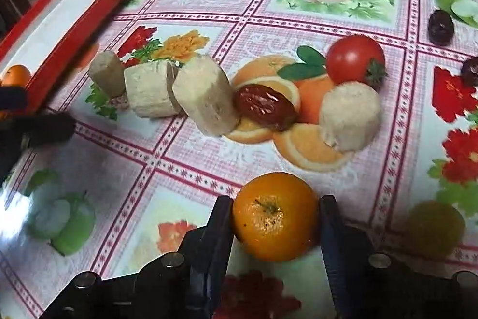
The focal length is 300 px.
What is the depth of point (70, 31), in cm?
21.8
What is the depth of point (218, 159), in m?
0.151
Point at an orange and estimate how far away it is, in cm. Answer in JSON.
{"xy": [275, 207], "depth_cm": 10.1}
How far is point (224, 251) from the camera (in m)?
0.094
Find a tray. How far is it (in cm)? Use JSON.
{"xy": [66, 15], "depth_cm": 30.7}
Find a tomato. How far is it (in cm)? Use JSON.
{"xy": [356, 57], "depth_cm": 13.9}
